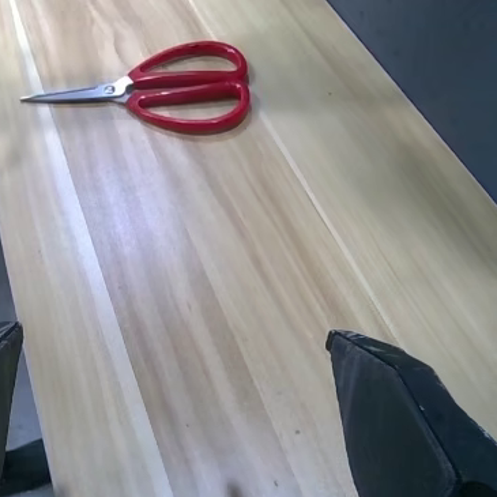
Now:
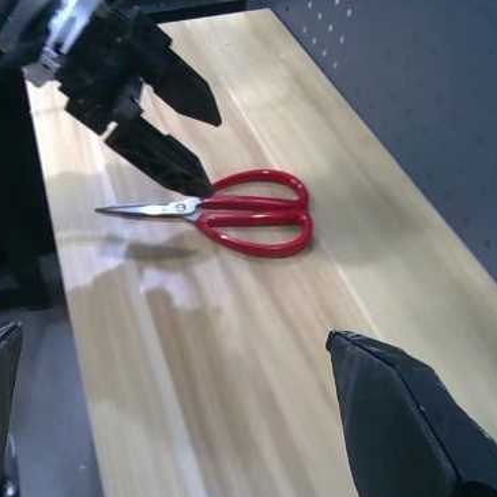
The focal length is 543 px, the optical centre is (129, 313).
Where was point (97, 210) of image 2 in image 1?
[22, 101]
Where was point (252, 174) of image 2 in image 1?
[186, 48]
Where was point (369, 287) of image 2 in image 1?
[309, 156]
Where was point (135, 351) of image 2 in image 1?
[62, 240]
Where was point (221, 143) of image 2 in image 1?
[155, 19]
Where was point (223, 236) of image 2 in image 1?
[155, 115]
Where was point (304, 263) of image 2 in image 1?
[240, 137]
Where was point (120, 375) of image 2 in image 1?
[47, 264]
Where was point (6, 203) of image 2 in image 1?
out of view
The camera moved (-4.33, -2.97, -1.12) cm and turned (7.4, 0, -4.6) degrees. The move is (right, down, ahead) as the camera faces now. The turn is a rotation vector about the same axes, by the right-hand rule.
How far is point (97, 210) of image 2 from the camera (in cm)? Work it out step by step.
Match in image 1: (22, 101)
Lens distortion: small
Corrected for the turn = (22, 101) rotated by (-7.4, 0, 4.6) degrees = (40, 171)
Disparity in x = 40 - 97 = -57 px
Pixels from centre = 40 - 129 = -89 px
Depth = (focal length * move right - pixels from centre * move ahead) / disparity = (543 * (-4.33) - (-89) * (-1.12)) / (-57) = (-2351.19 - 99.68) / (-57) = -2450.87 / (-57) = 43.0 cm
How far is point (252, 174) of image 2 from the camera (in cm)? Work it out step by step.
Match in image 1: (186, 48)
Lens distortion: small
Corrected for the turn = (186, 48) rotated by (-7.4, 0, 4.6) degrees = (200, 135)
Disparity in x = 200 - 252 = -52 px
Pixels from centre = 200 - 129 = 71 px
Depth = (focal length * move right - pixels from centre * move ahead) / disparity = (543 * (-4.33) - 71 * (-1.12)) / (-52) = (-2351.19 - (-79.52)) / (-52) = -2271.67 / (-52) = 43.7 cm
